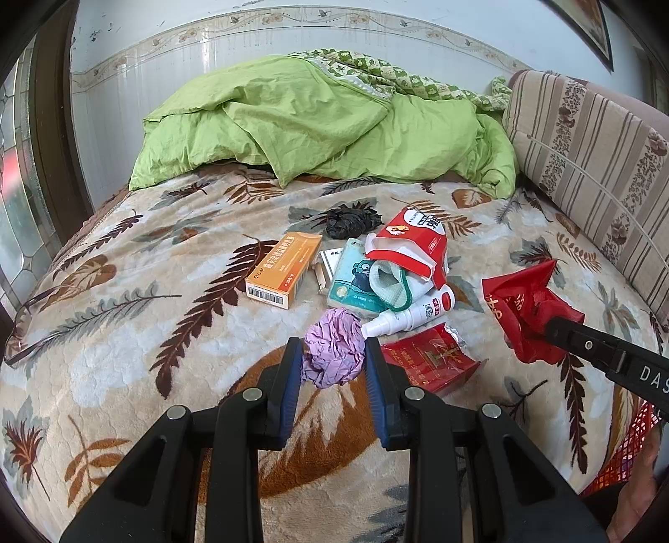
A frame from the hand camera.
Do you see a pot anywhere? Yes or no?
No.

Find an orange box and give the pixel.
(x=284, y=270)

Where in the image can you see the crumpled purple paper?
(x=335, y=351)

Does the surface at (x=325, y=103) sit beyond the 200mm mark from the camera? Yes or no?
Yes.

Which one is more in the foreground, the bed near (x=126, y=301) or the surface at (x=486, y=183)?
The bed near (x=126, y=301).

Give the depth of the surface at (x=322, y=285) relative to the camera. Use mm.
269mm.

